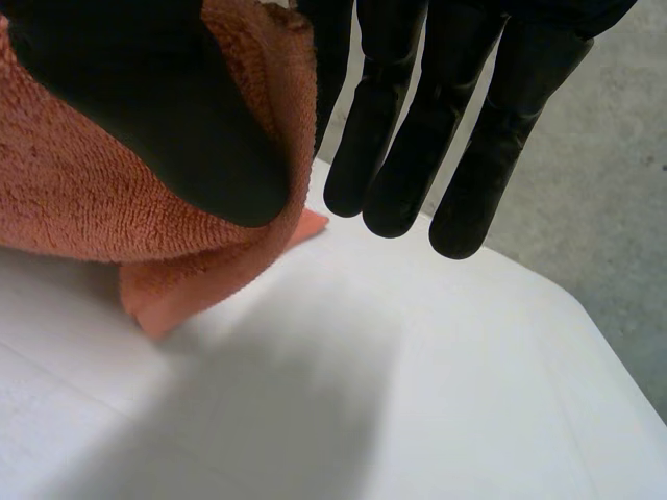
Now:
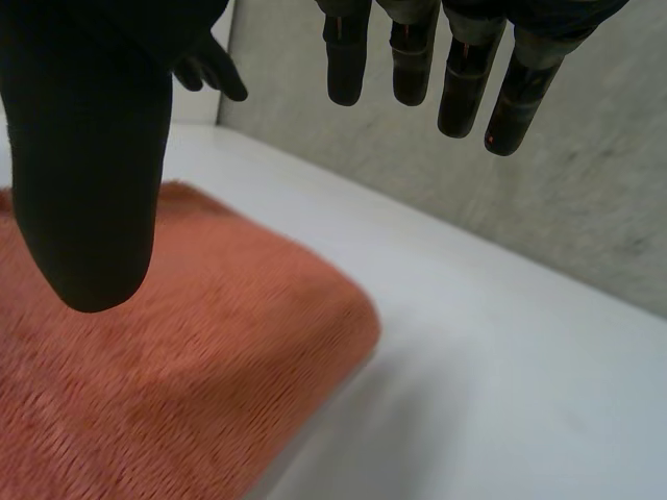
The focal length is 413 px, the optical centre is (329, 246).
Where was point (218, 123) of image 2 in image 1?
out of view
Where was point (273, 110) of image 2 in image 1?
out of view
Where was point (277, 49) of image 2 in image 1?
out of view
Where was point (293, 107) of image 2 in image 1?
out of view
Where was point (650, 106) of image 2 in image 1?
out of view
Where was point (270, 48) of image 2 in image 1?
out of view
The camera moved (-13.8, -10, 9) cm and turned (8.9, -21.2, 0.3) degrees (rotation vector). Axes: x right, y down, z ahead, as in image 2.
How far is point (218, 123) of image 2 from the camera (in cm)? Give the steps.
Same point in image 1: out of view, so can't triangulate
Estimated depth: about 89.0 cm
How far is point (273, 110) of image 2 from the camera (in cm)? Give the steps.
Same point in image 1: out of view, so can't triangulate
Estimated depth: about 81.1 cm
